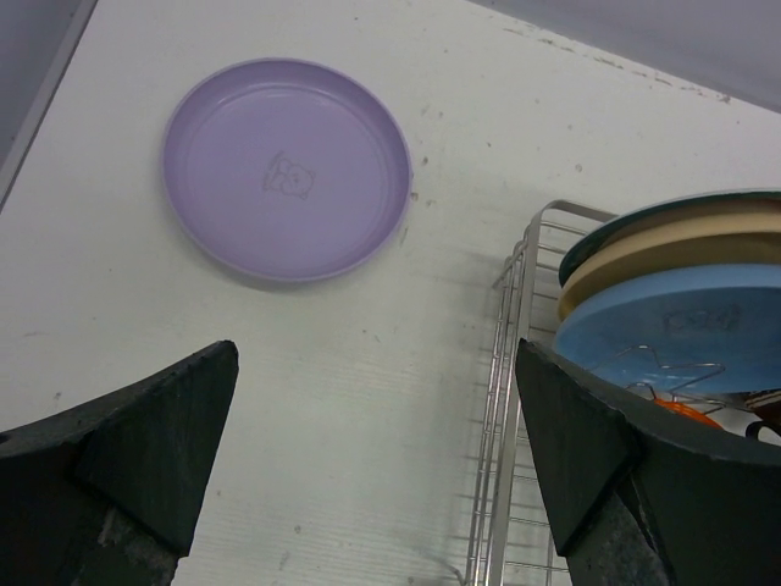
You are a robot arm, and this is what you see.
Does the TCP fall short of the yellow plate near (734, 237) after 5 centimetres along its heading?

yep

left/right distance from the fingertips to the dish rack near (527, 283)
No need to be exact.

9 centimetres right

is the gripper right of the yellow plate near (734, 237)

nope

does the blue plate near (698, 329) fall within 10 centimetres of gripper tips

nope

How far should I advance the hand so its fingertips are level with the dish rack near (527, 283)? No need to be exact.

13 centimetres

